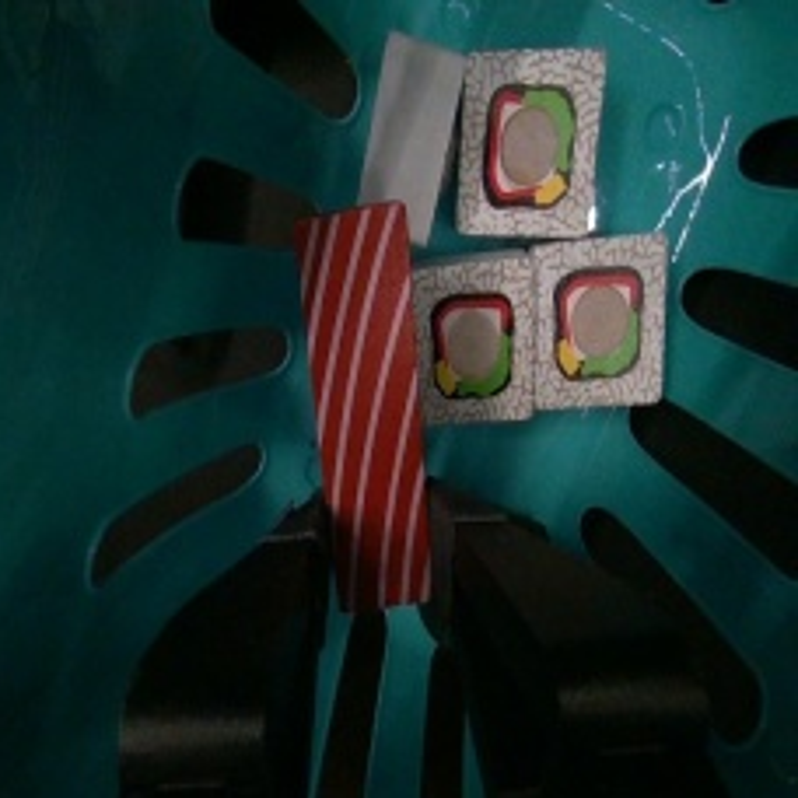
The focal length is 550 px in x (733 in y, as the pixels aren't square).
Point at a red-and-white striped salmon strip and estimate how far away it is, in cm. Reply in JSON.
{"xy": [355, 267], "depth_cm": 12.0}
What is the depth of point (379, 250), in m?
0.119
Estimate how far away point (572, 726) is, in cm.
7.1
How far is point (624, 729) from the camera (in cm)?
7.1
